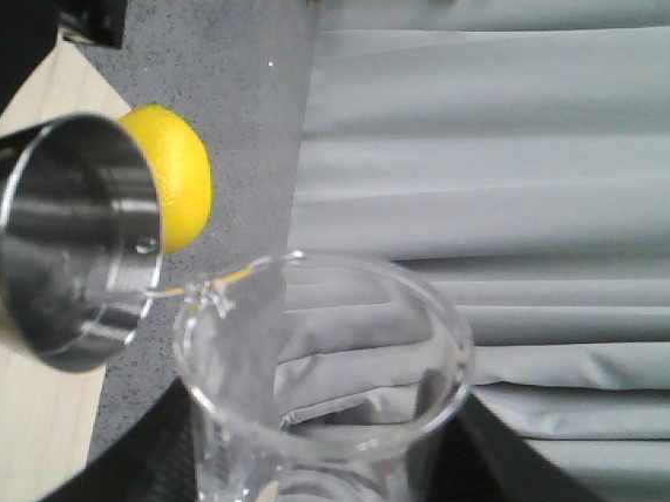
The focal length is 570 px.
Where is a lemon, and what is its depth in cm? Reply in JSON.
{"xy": [176, 154], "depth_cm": 30.9}
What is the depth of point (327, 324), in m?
0.13
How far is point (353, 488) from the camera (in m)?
0.10
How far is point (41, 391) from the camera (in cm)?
29.1
